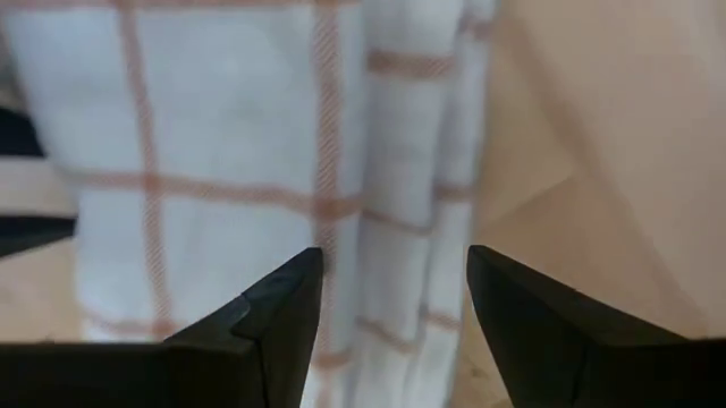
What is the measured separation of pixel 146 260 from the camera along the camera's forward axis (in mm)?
127

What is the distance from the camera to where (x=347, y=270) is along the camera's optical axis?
0.385 feet

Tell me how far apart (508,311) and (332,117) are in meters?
0.068

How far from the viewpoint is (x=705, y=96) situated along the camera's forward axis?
0.375 feet

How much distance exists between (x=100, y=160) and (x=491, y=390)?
0.610 feet

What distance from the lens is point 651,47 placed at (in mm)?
112

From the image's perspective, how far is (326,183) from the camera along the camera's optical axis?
0.360ft

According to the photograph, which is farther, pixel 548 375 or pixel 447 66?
pixel 447 66

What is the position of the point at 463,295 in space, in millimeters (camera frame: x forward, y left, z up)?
(147, -41, -37)

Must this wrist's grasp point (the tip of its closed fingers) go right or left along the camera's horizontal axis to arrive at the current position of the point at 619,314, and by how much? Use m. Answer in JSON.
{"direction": "right", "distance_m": 0.037}

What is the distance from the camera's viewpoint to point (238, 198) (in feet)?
0.382

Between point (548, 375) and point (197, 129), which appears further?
point (197, 129)

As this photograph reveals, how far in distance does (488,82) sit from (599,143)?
4.4cm

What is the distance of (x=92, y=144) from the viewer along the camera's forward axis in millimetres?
119

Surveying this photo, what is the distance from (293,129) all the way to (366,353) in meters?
0.100

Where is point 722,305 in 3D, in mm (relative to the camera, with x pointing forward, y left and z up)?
(138, -137, -38)

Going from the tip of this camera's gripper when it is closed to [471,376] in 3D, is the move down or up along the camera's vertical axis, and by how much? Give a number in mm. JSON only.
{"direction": "down", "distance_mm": 62}

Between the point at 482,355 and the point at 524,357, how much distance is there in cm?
9.6

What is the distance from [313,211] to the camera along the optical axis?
0.368 feet

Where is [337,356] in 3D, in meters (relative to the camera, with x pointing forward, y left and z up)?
(0.121, 0.008, -0.051)

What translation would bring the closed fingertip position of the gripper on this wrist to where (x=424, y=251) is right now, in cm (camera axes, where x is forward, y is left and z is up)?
(2.9, -1.4, 0.1)

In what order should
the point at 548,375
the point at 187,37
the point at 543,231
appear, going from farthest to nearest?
the point at 543,231 → the point at 187,37 → the point at 548,375

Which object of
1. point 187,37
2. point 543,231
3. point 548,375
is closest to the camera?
point 548,375

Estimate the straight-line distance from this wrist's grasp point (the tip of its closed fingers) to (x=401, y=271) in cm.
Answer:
3.3

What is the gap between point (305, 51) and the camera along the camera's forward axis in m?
0.100
